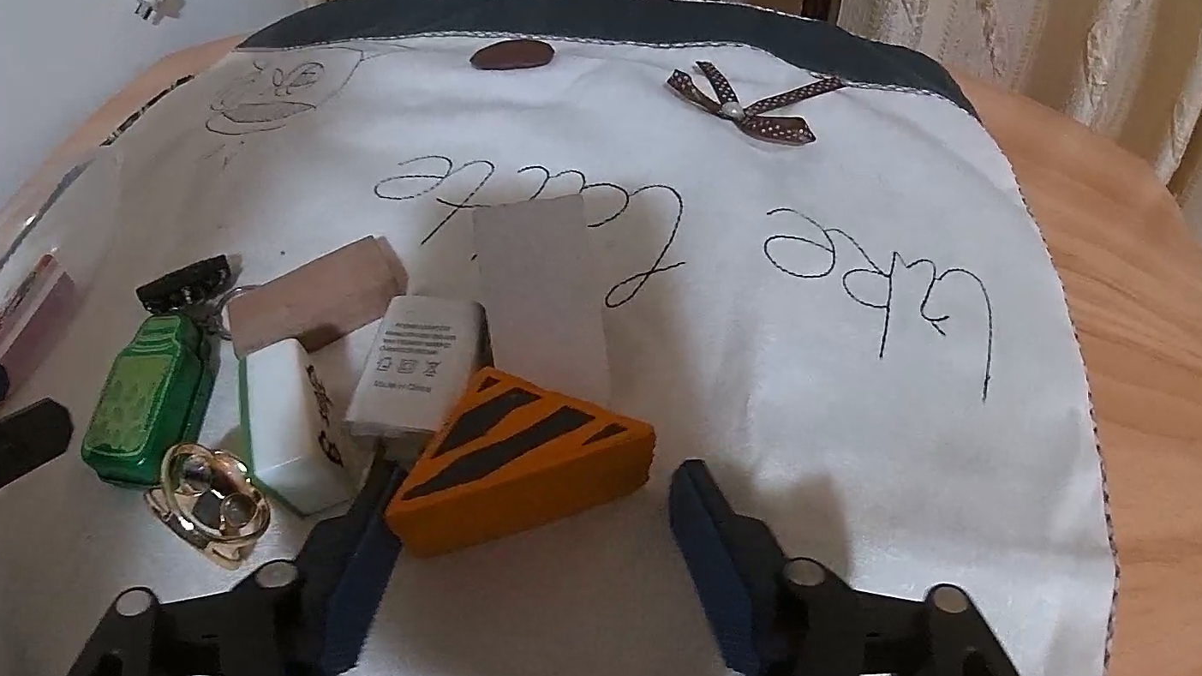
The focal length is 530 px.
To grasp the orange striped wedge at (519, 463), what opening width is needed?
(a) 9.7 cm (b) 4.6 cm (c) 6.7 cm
b
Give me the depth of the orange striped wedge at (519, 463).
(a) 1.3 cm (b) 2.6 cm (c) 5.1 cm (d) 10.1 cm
d
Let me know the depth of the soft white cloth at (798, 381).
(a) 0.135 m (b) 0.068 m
a
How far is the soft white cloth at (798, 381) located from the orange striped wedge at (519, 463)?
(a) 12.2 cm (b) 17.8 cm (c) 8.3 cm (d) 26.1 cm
c
